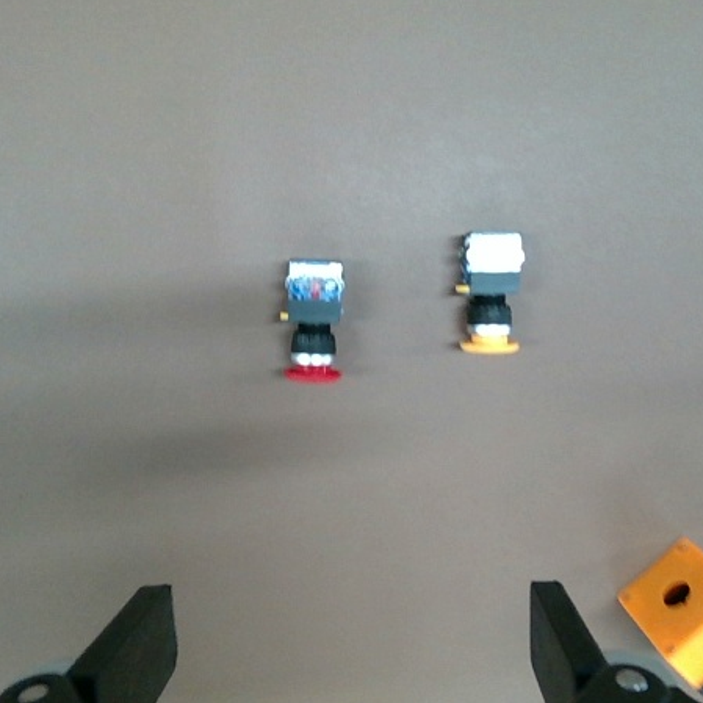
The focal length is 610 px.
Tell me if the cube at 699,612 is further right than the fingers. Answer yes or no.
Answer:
Yes.
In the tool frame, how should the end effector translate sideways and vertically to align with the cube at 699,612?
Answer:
It's 22.2 centimeters to the right and 13.1 centimeters down.
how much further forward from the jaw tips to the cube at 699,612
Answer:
About 22.9 centimeters along the axis.
